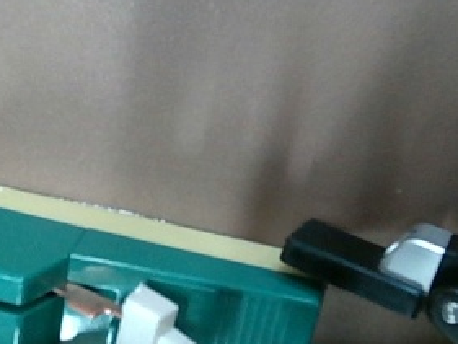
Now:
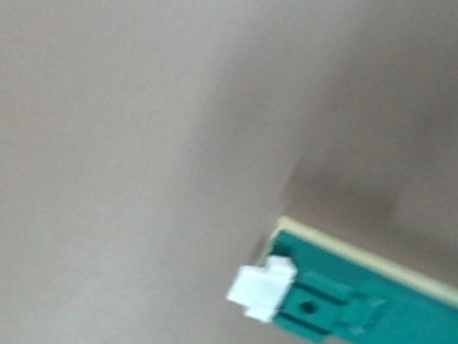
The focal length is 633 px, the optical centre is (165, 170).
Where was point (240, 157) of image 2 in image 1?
out of view
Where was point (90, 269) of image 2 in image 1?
out of view
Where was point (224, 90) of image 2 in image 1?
out of view
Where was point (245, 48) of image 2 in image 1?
out of view
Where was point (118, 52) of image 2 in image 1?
out of view
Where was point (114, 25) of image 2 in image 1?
out of view
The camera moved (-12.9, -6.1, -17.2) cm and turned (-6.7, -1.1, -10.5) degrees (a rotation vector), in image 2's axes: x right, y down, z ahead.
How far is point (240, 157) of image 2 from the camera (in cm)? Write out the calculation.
In image 1: out of view, so can't triangulate
Estimated depth ~ 36.0 cm
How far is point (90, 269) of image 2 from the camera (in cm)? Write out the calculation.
In image 1: out of view, so can't triangulate
Estimated depth ~ 41.4 cm
